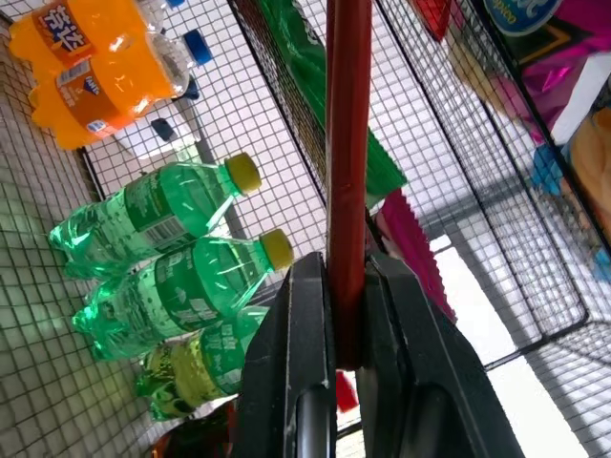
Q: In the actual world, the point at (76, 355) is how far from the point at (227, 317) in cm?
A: The distance is about 10.2 centimetres.
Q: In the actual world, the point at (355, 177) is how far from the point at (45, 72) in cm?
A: The distance is about 37.4 centimetres.
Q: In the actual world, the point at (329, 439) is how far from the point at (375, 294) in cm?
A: The distance is about 2.9 centimetres.
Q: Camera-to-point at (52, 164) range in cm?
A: Its depth is about 31.3 centimetres.
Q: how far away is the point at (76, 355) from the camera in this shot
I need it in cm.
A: Roughly 25.2 centimetres.
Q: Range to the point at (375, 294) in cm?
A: About 7.8 centimetres.
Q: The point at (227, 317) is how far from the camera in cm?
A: Depth: 27.1 centimetres.
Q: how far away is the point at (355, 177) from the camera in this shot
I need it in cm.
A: It's roughly 7.6 centimetres from the lens.
